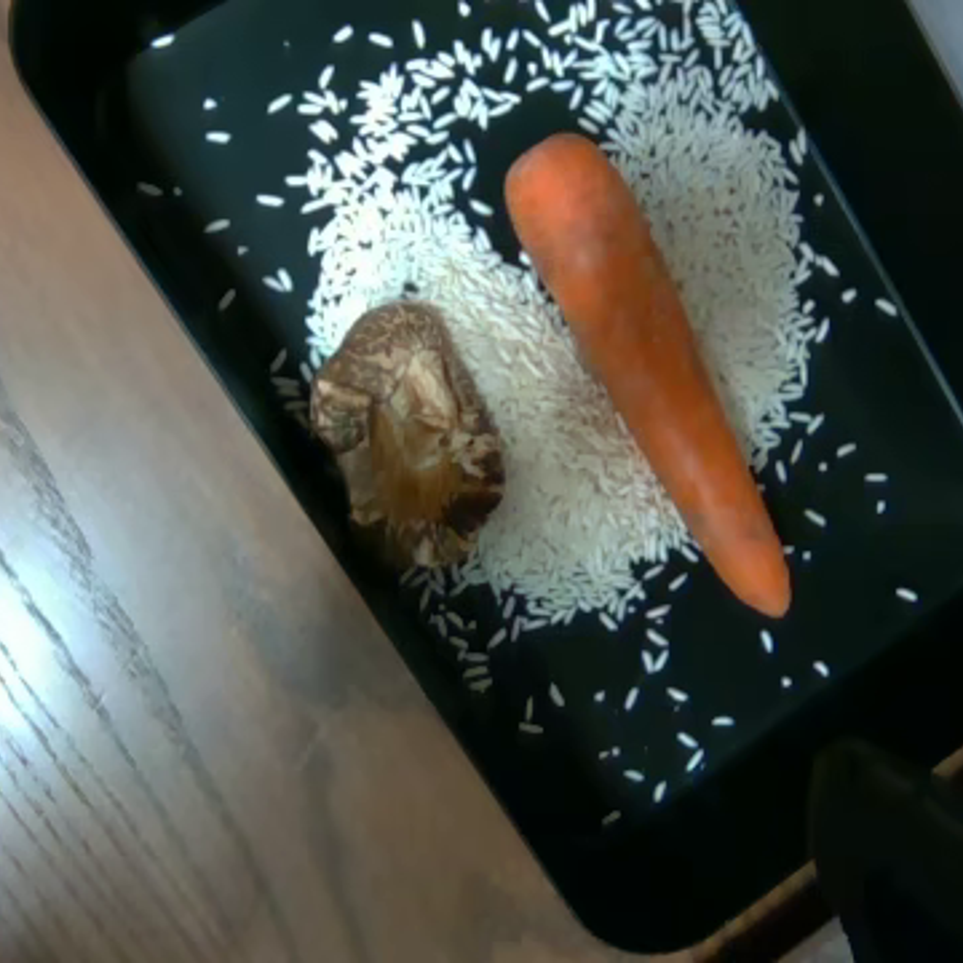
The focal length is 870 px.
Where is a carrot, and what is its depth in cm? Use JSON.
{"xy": [573, 212], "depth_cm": 20.8}
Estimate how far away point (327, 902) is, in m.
0.239
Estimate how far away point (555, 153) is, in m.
0.209
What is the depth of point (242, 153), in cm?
22.3
